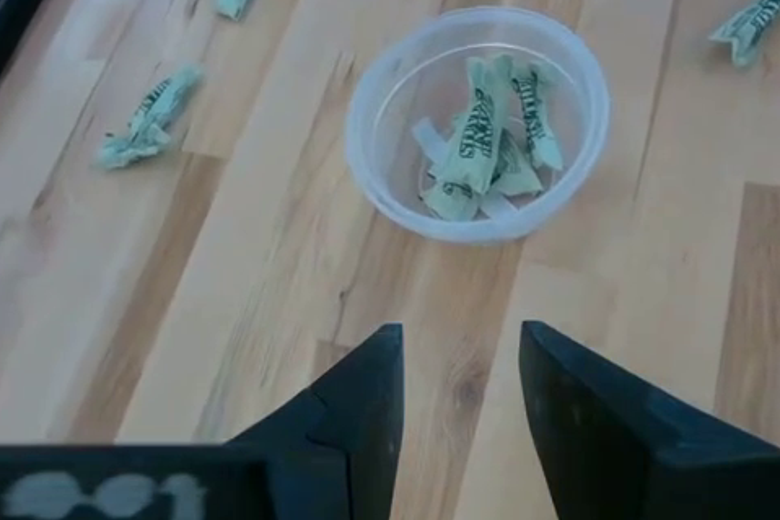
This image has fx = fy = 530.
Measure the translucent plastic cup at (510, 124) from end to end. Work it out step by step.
Real span ≈ 10.5 cm
Edge pixels: (347, 124), (608, 124)
Span in pixels = 608 − 347 = 261 px
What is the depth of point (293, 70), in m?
0.316
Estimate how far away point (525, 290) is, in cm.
23.9
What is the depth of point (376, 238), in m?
0.266
